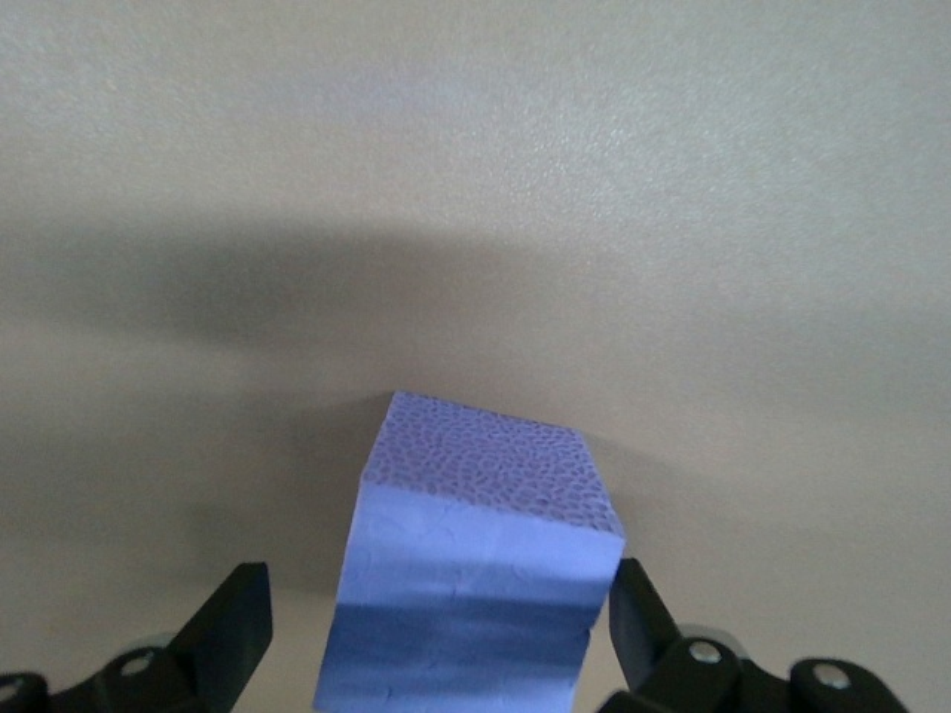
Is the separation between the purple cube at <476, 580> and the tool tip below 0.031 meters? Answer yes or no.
no
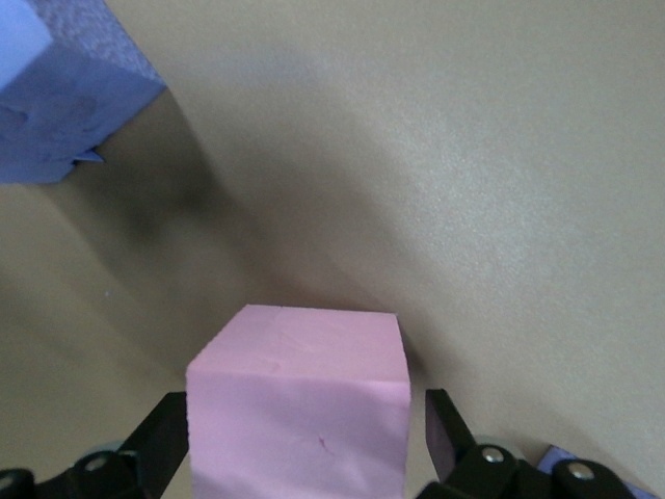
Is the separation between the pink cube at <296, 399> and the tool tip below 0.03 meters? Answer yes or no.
no
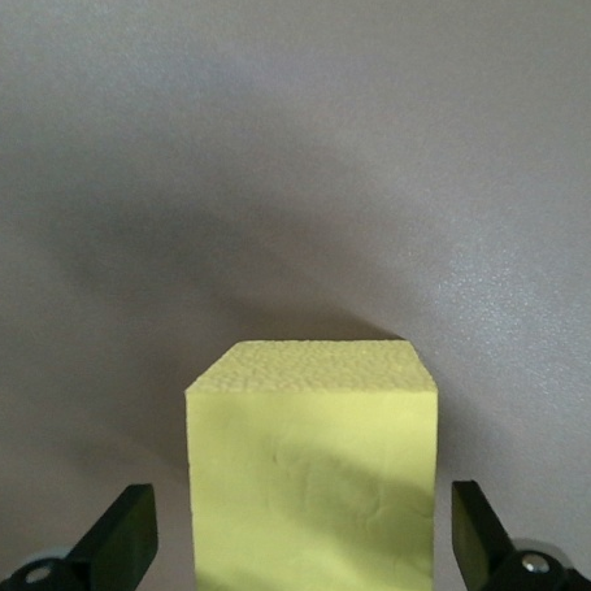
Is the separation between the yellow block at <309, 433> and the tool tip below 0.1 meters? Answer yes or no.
yes
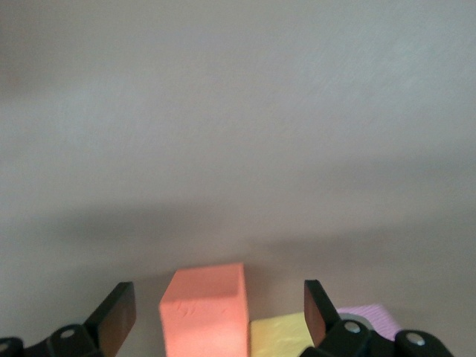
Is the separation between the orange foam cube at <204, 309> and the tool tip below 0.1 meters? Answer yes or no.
yes
